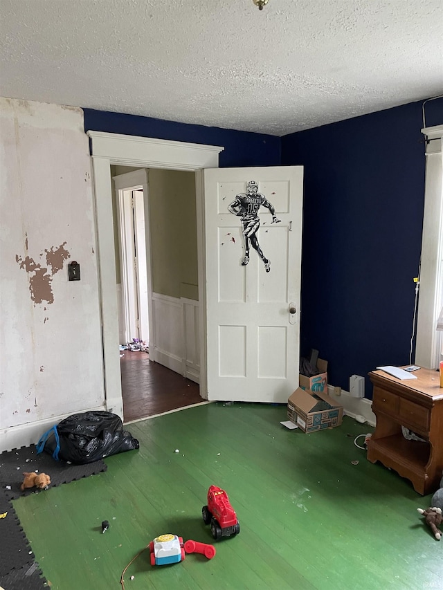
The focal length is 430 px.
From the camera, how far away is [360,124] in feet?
11.5

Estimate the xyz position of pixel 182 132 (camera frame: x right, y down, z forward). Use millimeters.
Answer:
(-334, -1388, 3697)

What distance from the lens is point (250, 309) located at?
3.88 meters

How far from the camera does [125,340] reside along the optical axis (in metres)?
6.25

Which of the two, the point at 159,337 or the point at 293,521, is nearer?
the point at 293,521

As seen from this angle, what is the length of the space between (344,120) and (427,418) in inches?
96.9

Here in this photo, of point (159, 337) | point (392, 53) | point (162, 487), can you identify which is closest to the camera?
point (392, 53)

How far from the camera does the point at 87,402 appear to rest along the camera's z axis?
347cm

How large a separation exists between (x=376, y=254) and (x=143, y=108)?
2.13 metres

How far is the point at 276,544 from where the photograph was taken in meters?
2.21

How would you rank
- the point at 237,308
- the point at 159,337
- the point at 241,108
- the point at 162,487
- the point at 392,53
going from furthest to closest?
the point at 159,337, the point at 237,308, the point at 241,108, the point at 162,487, the point at 392,53

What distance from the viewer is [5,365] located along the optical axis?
3.10 m

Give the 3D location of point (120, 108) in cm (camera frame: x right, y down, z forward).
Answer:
(-76, -139, 324)

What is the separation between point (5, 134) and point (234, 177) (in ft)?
5.84

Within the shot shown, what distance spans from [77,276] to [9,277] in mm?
470

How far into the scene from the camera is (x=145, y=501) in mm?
2568

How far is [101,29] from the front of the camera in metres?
1.90

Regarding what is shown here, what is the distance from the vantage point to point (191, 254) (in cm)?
453

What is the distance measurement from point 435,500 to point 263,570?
110 centimetres

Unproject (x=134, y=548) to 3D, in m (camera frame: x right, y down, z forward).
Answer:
(-0.44, 1.29, 2.19)

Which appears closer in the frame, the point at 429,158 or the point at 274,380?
the point at 429,158

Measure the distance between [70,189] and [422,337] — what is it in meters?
2.80

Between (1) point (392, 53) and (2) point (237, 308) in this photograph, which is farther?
(2) point (237, 308)
